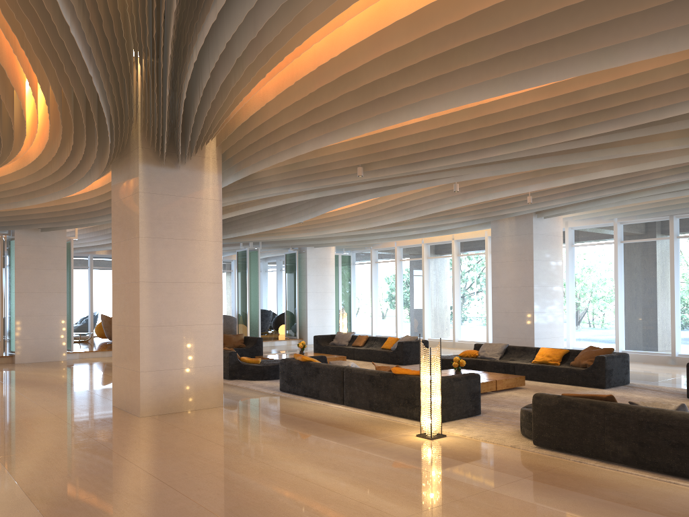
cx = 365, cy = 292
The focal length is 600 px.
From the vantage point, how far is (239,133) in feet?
27.2

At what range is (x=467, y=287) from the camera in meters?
19.2

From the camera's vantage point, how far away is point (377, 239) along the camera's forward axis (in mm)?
19682

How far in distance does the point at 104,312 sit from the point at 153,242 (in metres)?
17.8

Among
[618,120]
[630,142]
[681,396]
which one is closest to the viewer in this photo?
[618,120]

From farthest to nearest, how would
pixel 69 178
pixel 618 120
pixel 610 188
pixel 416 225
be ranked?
pixel 416 225 > pixel 610 188 > pixel 69 178 > pixel 618 120

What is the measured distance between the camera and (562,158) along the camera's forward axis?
8.33m

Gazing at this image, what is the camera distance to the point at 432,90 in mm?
5856

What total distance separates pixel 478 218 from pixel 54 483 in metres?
11.0

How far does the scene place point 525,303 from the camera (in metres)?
14.3

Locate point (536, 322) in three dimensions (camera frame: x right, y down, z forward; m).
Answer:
(4.07, 0.71, 14.16)

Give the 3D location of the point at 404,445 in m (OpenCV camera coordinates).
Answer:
(0.43, 1.67, 6.55)

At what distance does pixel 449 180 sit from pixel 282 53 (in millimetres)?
4636

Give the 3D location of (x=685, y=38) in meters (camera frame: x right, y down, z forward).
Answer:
(2.46, -1.96, 4.59)

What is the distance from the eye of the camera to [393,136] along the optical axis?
831 cm

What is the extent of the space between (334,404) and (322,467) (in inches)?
130

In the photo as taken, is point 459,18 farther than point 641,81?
No

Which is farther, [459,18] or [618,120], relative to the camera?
[618,120]

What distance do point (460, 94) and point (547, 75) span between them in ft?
2.95

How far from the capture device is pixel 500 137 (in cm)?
771

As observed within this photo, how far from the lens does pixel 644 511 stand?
4448mm

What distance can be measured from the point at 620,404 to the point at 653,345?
10073mm

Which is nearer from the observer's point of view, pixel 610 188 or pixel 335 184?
pixel 335 184
